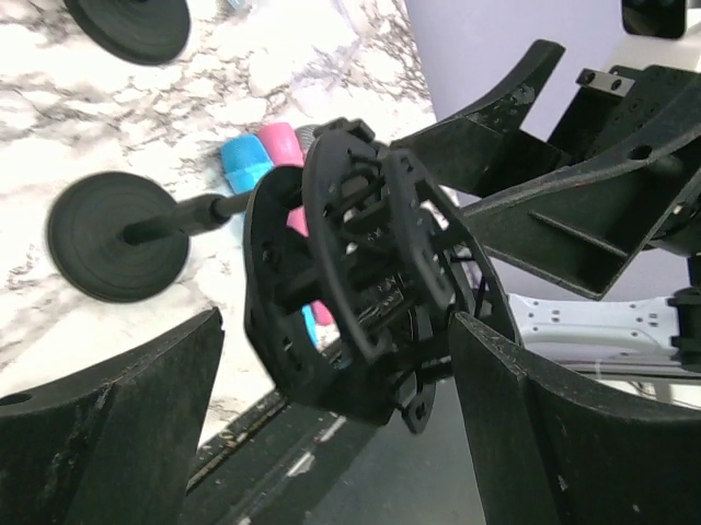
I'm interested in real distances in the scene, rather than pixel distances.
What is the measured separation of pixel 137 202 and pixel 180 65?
0.15 meters

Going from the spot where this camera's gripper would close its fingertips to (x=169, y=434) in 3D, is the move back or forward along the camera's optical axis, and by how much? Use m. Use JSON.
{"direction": "back", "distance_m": 0.042}

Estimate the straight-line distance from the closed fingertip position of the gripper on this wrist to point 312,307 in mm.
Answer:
355

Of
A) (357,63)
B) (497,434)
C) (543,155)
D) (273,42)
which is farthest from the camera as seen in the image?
(357,63)

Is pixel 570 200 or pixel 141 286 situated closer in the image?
pixel 570 200

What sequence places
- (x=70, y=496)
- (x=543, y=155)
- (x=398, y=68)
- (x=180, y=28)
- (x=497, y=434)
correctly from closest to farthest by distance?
(x=70, y=496)
(x=497, y=434)
(x=543, y=155)
(x=180, y=28)
(x=398, y=68)

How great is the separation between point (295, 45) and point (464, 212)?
46.0 cm

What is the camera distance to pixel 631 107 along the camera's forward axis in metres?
0.20

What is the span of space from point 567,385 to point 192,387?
0.318 feet

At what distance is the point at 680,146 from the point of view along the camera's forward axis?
164mm

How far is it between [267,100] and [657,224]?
43.0 centimetres

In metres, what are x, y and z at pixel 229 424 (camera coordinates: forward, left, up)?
(0.421, 0.122, -0.155)

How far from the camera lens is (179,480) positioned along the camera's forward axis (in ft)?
0.37

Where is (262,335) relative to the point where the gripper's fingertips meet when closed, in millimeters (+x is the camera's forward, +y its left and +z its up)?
(-13, 23, -3)

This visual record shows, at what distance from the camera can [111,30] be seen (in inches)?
13.98

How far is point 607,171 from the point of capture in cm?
17.0

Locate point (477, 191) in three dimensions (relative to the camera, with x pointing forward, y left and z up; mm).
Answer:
(282, -81, 50)

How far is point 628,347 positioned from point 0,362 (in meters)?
0.60

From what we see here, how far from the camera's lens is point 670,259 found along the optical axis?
2.425 feet

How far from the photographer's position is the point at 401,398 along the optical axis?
160mm

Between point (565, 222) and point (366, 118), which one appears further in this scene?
point (366, 118)

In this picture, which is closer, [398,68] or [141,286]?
[141,286]

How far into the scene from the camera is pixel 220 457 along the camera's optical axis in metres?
0.41

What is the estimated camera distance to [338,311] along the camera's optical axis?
0.430 ft

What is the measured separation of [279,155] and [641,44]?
12.78 inches

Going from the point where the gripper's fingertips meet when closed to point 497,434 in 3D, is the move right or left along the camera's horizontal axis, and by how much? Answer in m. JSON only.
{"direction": "right", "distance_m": 0.041}

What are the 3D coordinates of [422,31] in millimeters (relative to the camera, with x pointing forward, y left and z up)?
(789, -127, 439)
